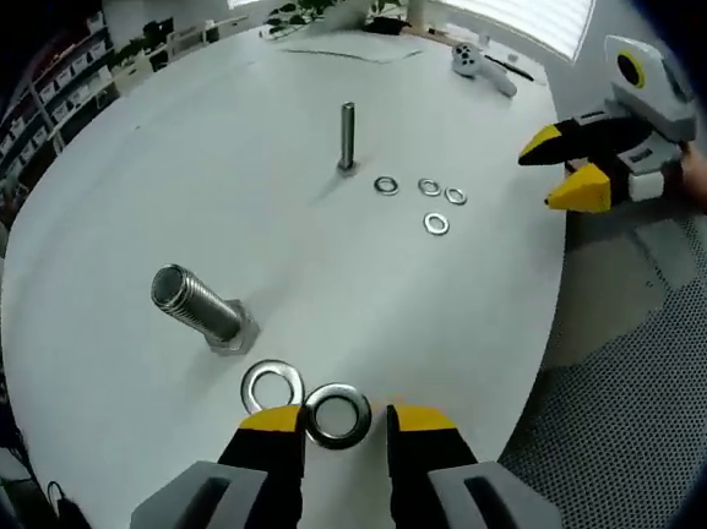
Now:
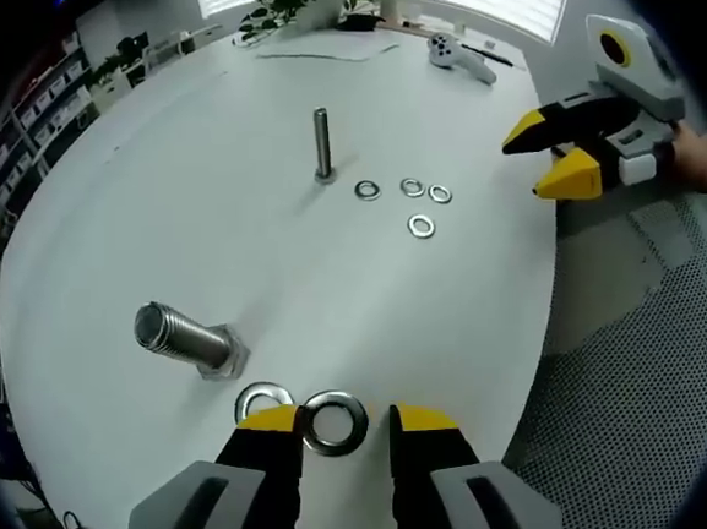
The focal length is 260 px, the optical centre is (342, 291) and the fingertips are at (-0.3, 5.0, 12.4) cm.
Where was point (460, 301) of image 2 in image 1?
[468, 301]
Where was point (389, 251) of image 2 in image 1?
[403, 247]
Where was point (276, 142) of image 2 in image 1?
[299, 133]
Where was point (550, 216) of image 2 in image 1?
[560, 226]
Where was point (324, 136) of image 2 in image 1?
[349, 129]
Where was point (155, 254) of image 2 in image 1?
[172, 228]
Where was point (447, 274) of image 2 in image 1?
[458, 273]
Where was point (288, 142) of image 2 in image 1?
[311, 134]
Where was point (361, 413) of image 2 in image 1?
[365, 407]
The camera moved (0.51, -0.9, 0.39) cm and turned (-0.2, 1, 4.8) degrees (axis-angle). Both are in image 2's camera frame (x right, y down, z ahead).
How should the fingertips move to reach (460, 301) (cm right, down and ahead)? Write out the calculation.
In image 1: (468, 301)
Lens distortion: too large to triangulate
Depth by eye ≈ 14.8 cm
Right of the camera ≈ 7.2 cm
Down from the camera ≈ 0.6 cm
Offset = (right, down, depth) − fingertips = (7.2, 0.6, 14.8) − (-0.3, 5.0, 12.4) = (7.5, -4.4, 2.4) cm
Is that point where the fingertips would close? no
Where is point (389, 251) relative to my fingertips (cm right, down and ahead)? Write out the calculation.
In image 1: (403, 247)
Lens distortion: too large to triangulate
Depth by eye ≈ 16.2 cm
Right of the camera = (x − centre x) × depth ÷ focal length = (389 − 342) × 16.2 ÷ 260 = 2.9 cm
Down from the camera = (y − centre y) × depth ÷ focal length = (251 − 291) × 16.2 ÷ 260 = -2.5 cm
Offset = (right, down, depth) − fingertips = (2.9, -2.5, 16.2) − (-0.3, 5.0, 12.4) = (3.2, -7.5, 3.8) cm
Is that point where the fingertips would close? no
